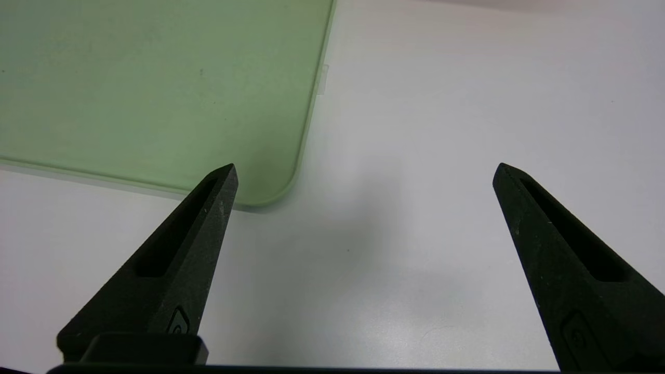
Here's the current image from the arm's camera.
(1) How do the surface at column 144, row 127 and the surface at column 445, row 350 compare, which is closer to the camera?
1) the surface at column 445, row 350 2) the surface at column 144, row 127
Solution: 1
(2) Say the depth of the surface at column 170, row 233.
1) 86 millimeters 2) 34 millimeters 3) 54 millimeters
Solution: 1
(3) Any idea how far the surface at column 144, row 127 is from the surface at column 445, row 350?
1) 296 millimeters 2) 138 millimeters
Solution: 1
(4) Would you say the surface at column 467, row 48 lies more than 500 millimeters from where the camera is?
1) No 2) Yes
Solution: 1
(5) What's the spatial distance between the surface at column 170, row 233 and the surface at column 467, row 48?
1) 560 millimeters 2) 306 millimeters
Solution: 2
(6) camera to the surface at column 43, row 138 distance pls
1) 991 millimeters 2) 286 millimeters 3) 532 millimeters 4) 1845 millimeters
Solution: 2
